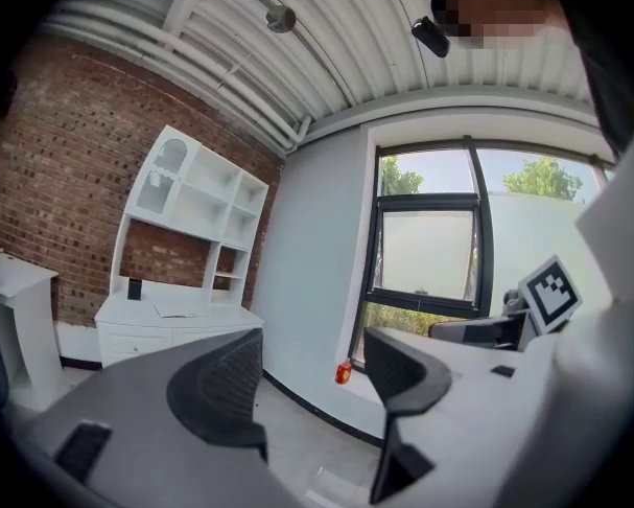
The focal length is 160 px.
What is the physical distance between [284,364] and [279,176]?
2.164 m

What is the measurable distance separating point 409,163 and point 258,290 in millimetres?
2121

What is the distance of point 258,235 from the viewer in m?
1.767

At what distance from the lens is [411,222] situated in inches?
50.62

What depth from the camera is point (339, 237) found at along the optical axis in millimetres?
1236

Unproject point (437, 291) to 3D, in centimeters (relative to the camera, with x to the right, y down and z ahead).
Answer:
(97.0, 30.3, 107.7)

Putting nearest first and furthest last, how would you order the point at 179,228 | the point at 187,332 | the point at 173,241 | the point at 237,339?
the point at 237,339 < the point at 187,332 < the point at 179,228 < the point at 173,241

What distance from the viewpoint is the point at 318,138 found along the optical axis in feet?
5.644

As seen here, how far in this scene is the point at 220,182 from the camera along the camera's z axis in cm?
127.4

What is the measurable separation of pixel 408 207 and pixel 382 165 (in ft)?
1.956

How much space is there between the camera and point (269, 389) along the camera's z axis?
1.237 metres

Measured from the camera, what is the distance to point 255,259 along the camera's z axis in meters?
1.755

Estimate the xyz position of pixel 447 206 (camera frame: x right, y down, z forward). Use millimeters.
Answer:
(1092, -396, 1063)

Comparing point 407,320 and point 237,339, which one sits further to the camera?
point 407,320

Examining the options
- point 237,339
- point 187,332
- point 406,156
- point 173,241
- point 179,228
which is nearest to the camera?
point 237,339

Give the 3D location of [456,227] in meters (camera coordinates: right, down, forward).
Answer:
(1.171, -0.220, 1.052)

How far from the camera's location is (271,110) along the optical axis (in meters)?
1.160

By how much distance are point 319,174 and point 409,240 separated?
111.4 cm

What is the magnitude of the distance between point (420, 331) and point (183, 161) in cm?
218.9

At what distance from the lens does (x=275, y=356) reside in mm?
1360

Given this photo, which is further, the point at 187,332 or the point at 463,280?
the point at 463,280

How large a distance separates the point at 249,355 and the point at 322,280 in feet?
3.875

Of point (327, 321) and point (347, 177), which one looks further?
point (347, 177)
